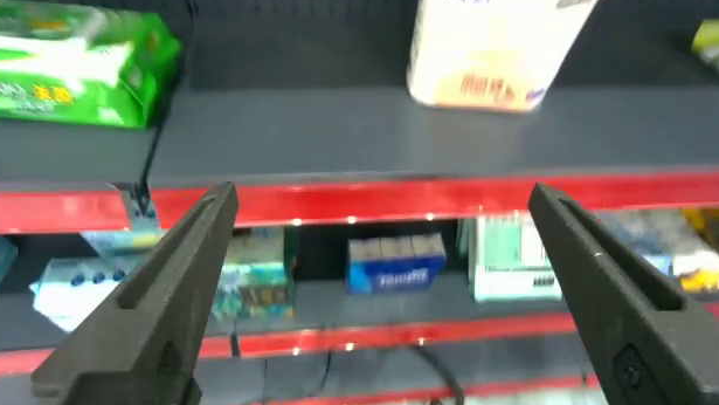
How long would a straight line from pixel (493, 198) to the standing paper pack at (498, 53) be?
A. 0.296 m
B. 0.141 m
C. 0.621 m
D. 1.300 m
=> B
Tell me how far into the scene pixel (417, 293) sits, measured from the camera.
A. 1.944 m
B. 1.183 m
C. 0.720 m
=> C
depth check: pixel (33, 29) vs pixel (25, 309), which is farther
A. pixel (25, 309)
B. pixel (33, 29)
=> A
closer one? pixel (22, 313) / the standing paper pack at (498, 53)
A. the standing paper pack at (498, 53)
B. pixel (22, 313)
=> A
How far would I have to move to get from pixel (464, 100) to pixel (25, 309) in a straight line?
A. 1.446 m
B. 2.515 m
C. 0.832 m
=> C
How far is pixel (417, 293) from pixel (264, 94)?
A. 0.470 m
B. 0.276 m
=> A
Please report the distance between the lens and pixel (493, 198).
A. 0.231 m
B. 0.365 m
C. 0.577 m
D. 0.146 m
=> B
